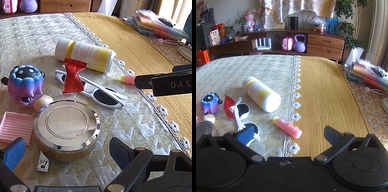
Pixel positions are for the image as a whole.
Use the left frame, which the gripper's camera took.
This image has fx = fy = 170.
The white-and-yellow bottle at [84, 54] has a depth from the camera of 28 cm.
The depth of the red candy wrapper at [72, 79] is 24 cm.
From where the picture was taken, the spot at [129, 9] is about 162 cm away.
